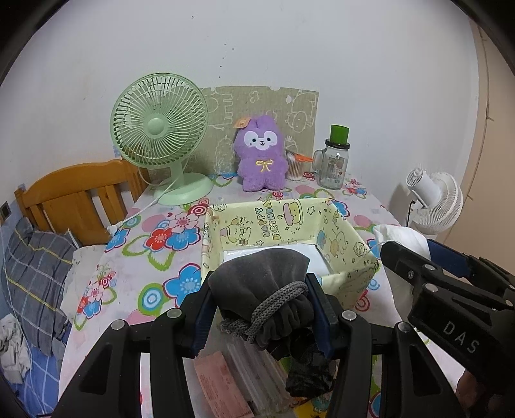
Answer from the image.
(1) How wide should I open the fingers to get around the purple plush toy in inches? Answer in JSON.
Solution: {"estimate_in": 4.9}
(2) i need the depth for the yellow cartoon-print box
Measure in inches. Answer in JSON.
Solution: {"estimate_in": 12.2}
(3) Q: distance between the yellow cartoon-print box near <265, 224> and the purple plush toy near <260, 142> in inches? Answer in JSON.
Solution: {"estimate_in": 11.1}
